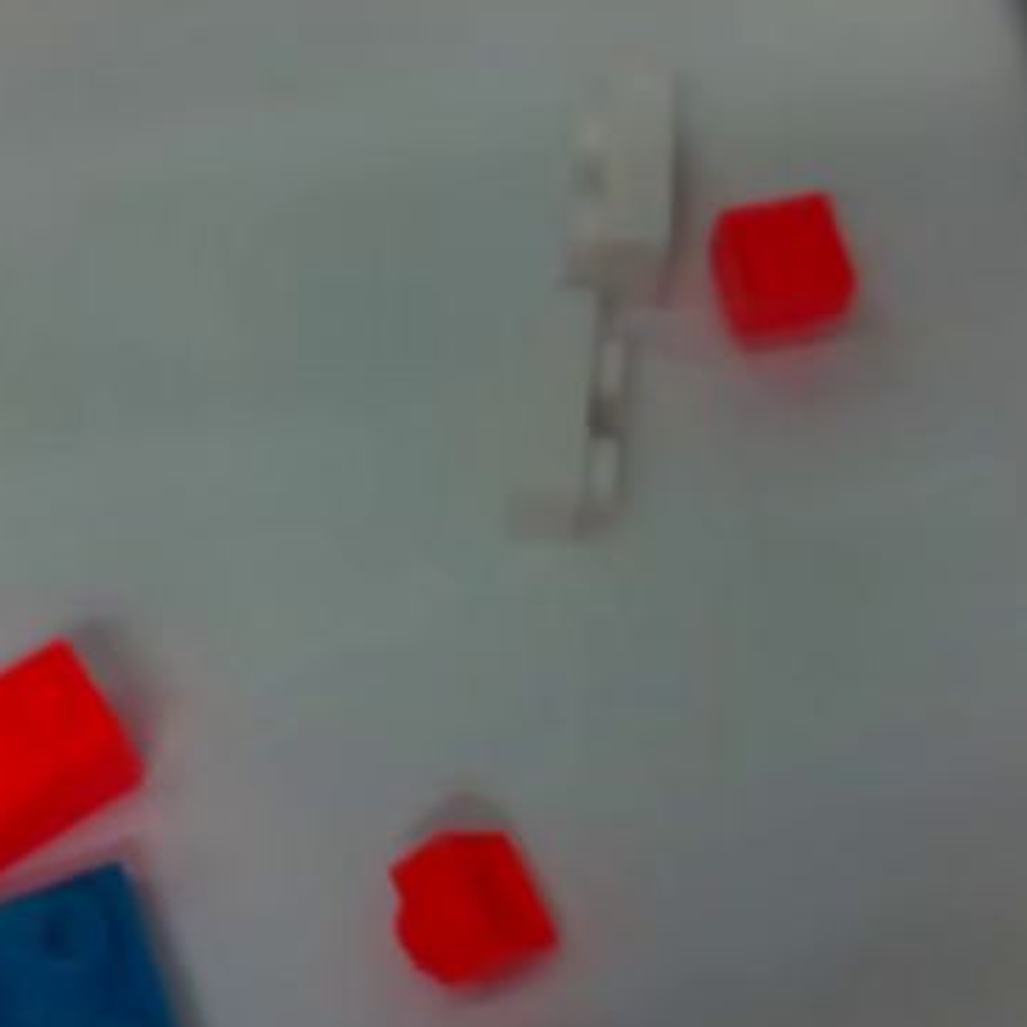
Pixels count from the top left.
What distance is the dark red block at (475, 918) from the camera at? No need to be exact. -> 0.20 metres
